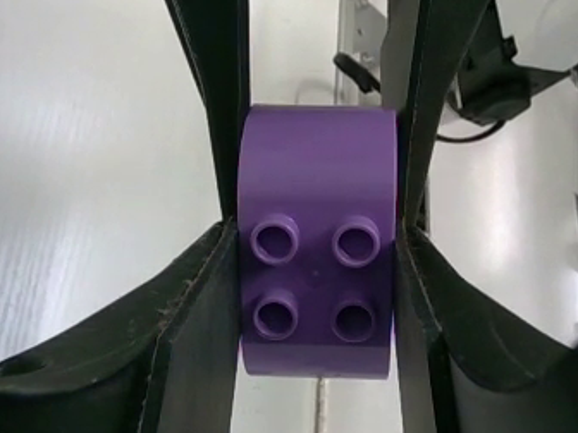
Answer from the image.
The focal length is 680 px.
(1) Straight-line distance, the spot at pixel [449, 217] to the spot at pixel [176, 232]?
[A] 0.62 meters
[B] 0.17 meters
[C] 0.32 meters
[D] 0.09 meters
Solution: [C] 0.32 meters
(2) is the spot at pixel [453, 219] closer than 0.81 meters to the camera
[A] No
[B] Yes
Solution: [B] Yes
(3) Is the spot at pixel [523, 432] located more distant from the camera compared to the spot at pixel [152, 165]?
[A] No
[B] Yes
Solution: [A] No
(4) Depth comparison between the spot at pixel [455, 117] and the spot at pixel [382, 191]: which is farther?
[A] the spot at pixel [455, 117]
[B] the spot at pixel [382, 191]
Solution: [A] the spot at pixel [455, 117]
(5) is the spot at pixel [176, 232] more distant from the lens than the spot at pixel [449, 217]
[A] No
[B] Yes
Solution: [A] No
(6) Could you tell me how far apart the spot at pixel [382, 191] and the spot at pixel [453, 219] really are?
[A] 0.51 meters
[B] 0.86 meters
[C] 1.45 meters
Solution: [A] 0.51 meters
